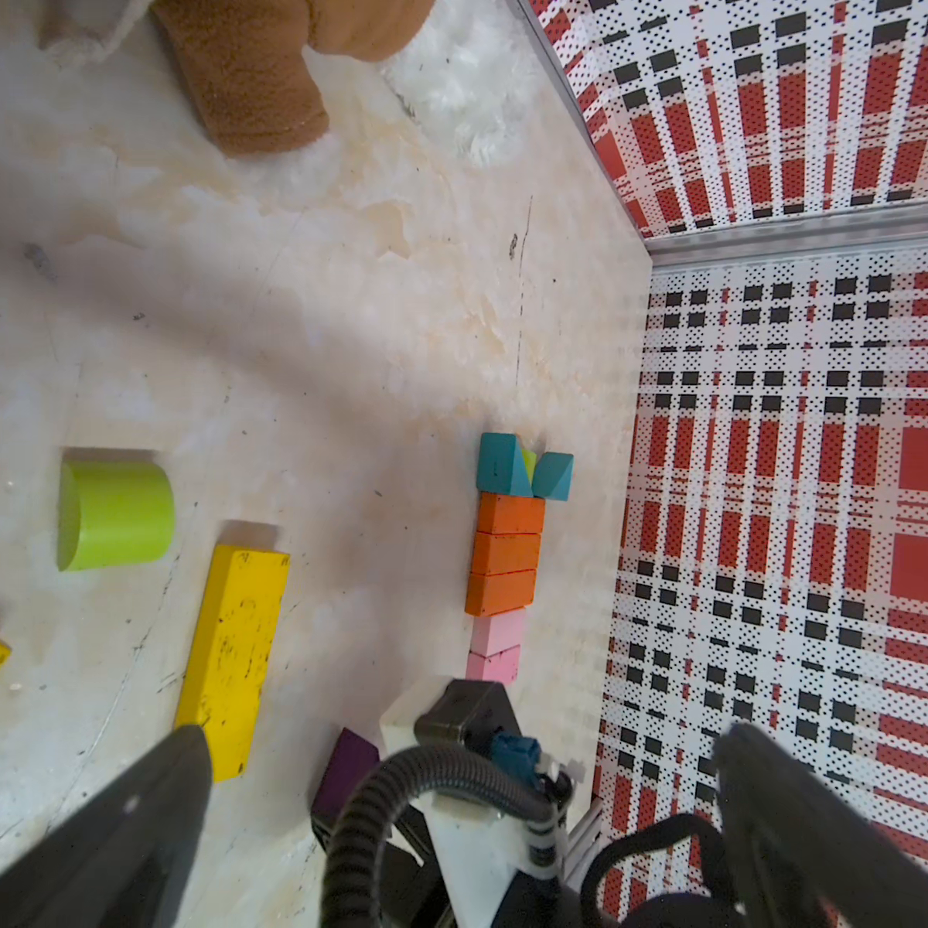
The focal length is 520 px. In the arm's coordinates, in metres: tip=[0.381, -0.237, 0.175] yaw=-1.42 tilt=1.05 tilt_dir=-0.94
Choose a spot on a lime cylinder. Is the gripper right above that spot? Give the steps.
Lime cylinder: at (116, 510)
Where the gripper would land: (80, 603)
Gap right in the picture ≈ 0.005 m
Gap up in the picture ≈ 0.031 m
Picture right, in the arm's axes = (cos(yaw), sin(yaw)) = (cos(-1.42), sin(-1.42)) = (0.150, -0.989)
Picture up, in the arm's axes = (-sin(yaw), cos(yaw)) = (0.989, 0.150)
Move = gap right × picture right + gap up × picture up = 0.005 × (0.150, -0.989) + 0.031 × (0.989, 0.150) = (0.031, 0.000) m
Goal = tip + move = (0.381, -0.237) + (0.031, 0.000) = (0.412, -0.237) m
Length of the move = √(0.031² + 0.000²) = 0.031 m
Lined up (within 0.02 m)? 0.031 ≥ 0.02, so no
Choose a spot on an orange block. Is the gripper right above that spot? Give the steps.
Orange block: at (503, 591)
Where the gripper would land: (80, 603)
Gap right in the picture ≈ 0.278 m
Gap up in the picture ≈ -0.063 m (measured in the arm's xy plane; from this camera angle, the point appears above the landing spot)
Picture right, in the arm's axes = (cos(yaw), sin(yaw)) = (cos(-1.42), sin(-1.42)) = (0.150, -0.989)
Picture up, in the arm's axes = (-sin(yaw), cos(yaw)) = (0.989, 0.150)
Move = gap right × picture right + gap up × picture up = 0.278 × (0.150, -0.989) + (-0.063) × (0.989, 0.150) = (-0.021, -0.284) m
Goal = tip + move = (0.381, -0.237) + (-0.021, -0.284) = (0.360, -0.521) m
Length of the move = √((-0.021)² + (-0.284)²) = 0.285 m
Lined up (within 0.02 m)? 0.285 ≥ 0.02, so no
